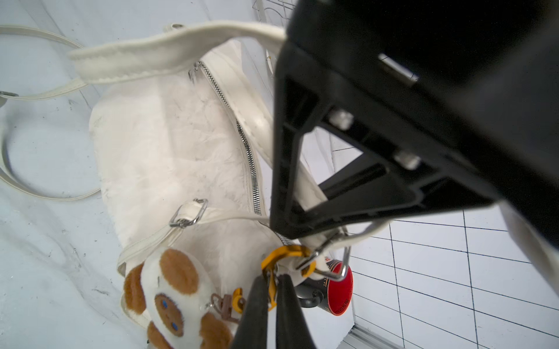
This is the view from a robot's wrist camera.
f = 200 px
Query: What margin of depth does pixel (353, 275) have over pixel (92, 32)? I need it in mm.
Result: 382
Query: Between pixel (322, 312) and pixel (239, 334), which is further from where the shot was taken?
Result: pixel (322, 312)
Query: Camera-to-pixel (388, 289) range? I need it in mm.
Result: 577
Query: What's the depth of pixel (418, 261) in this frame? I need it in mm.
Result: 523
